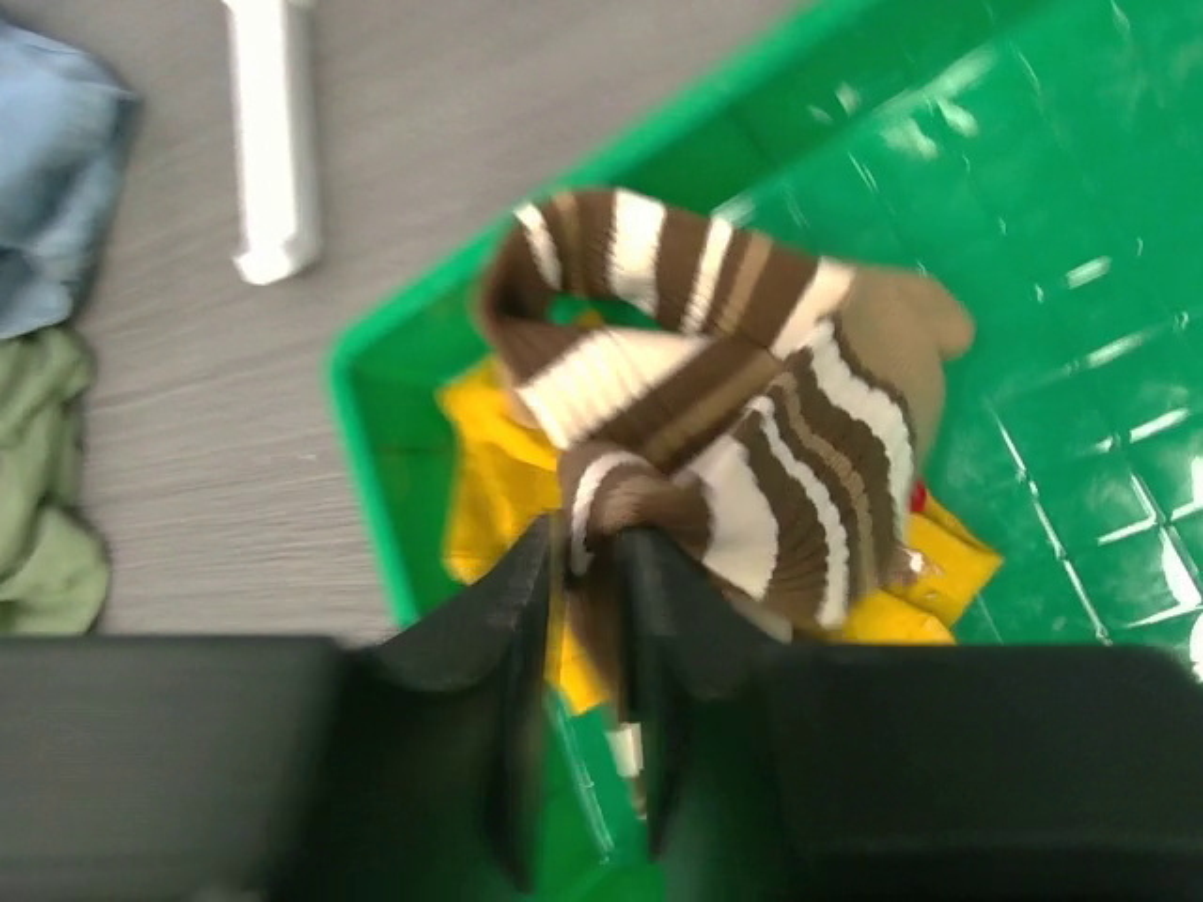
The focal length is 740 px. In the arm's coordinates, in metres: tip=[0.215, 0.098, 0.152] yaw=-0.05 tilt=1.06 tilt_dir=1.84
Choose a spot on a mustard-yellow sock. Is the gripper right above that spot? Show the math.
Mustard-yellow sock: at (478, 489)
Going straight down, the gripper lands at: (590, 538)
Gap right in the picture ≈ -0.121 m
Gap up in the picture ≈ 0.017 m
Picture right, in the arm's axes = (cos(yaw), sin(yaw)) = (cos(-0.05), sin(-0.05)) = (0.999, -0.050)
Picture up, in the arm's axes = (-sin(yaw), cos(yaw)) = (0.050, 0.999)
Move = gap right × picture right + gap up × picture up = -0.121 × (0.999, -0.050) + 0.017 × (0.050, 0.999) = (-0.120, 0.023) m
Goal = tip + move = (0.215, 0.098) + (-0.120, 0.023) = (0.095, 0.121) m
Distance to move = √((-0.120)² + 0.023²) = 0.122 m
Lined up (within 0.02 m)? 0.122 ≥ 0.02, so no
